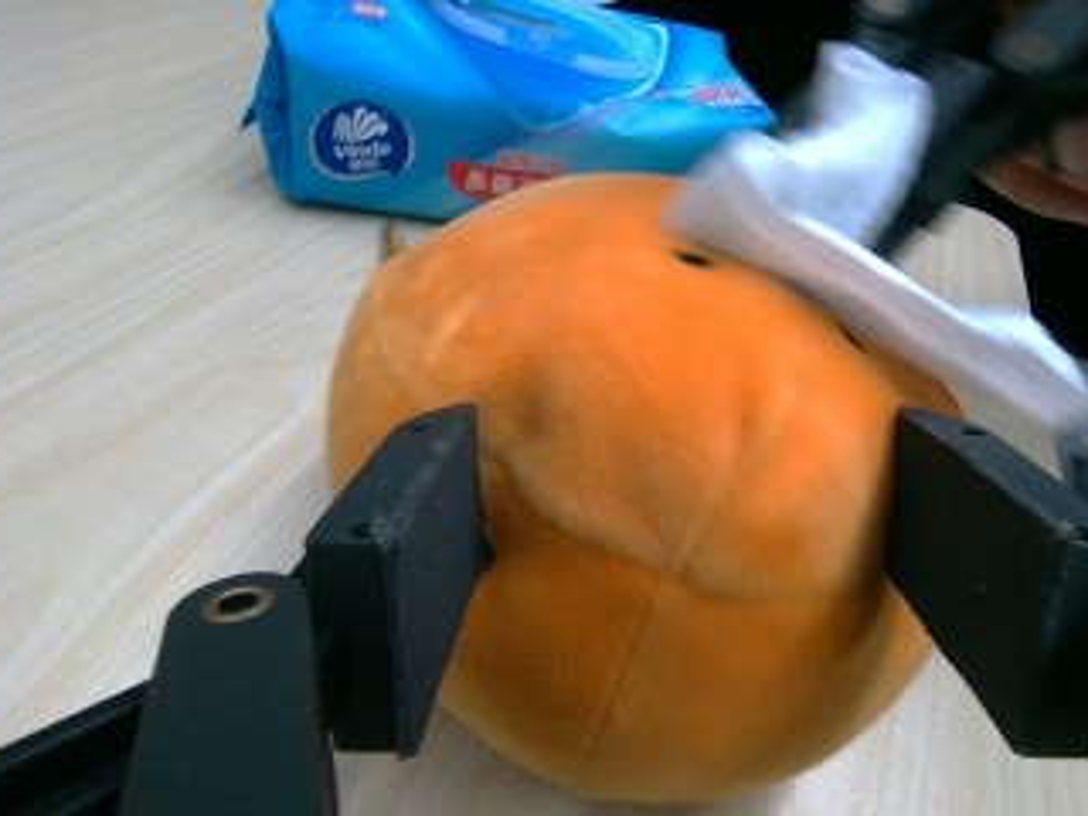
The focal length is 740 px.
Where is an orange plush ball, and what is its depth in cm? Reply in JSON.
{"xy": [691, 640], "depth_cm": 8.6}
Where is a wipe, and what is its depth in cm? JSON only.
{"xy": [790, 198], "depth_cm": 11.1}
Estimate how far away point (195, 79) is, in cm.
35.0
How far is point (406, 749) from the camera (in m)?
0.069
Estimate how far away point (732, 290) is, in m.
0.093
